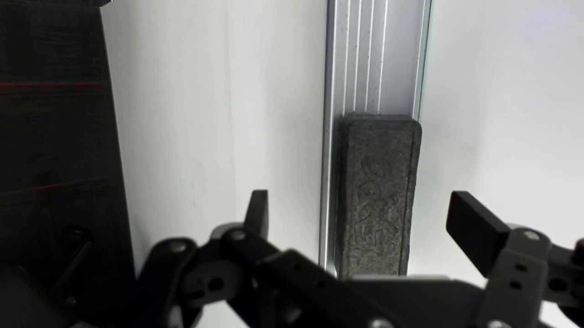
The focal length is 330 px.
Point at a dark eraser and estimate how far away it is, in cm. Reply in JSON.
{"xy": [380, 137], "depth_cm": 21.8}
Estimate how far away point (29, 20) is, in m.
0.87
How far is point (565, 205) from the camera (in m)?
0.20
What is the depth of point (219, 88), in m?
0.46
